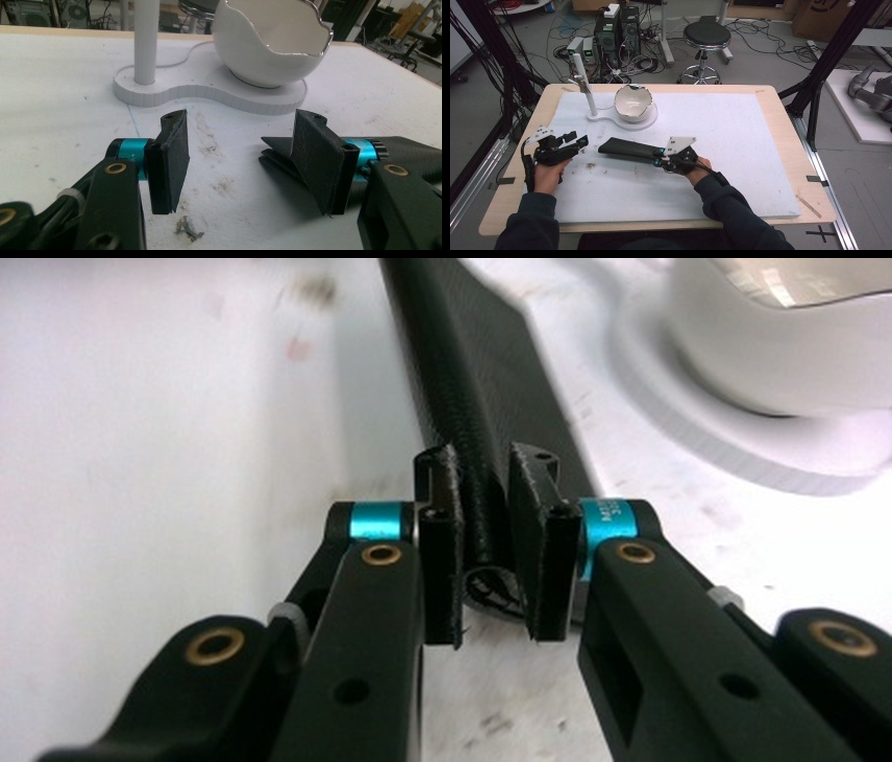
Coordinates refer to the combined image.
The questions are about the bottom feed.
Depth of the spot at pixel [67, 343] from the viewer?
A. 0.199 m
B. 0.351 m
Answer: A
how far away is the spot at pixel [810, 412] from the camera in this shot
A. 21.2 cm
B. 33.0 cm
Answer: A
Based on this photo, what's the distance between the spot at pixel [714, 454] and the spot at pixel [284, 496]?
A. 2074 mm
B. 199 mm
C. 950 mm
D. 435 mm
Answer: B
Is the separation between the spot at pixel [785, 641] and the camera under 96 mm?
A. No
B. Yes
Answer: B
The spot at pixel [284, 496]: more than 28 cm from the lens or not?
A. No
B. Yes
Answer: A
